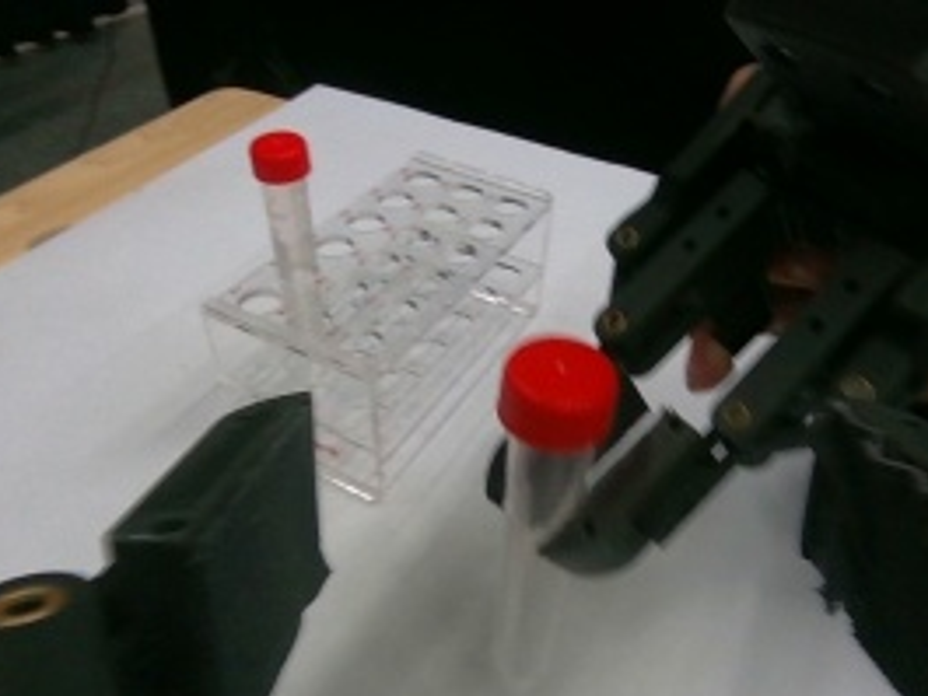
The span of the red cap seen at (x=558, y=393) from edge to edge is 2.0 centimetres.
